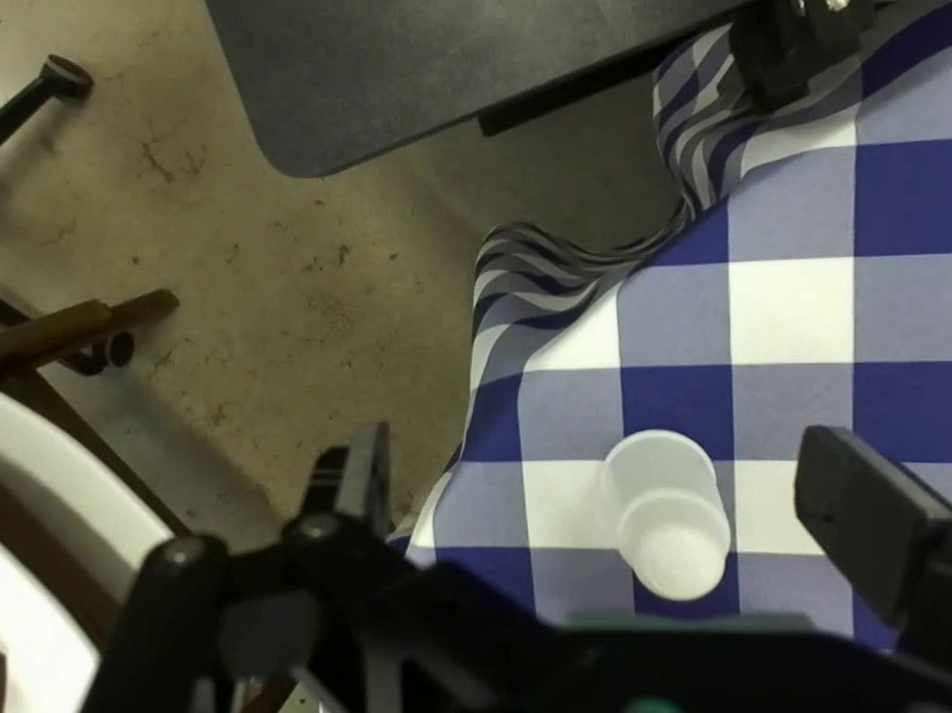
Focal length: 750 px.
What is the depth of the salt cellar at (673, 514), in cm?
28.0
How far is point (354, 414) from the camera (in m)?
1.413
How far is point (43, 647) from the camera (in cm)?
69.1
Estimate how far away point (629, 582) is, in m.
0.335
